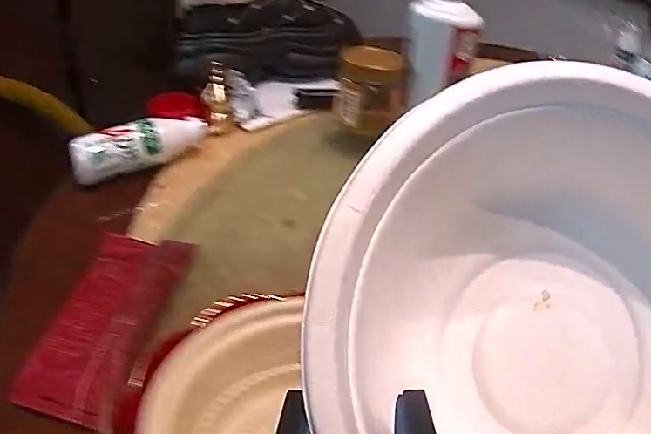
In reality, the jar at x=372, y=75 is 6.9 centimetres wide.
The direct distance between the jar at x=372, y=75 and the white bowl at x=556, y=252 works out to 41.3 centimetres.
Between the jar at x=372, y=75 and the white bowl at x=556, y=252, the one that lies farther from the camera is the jar.
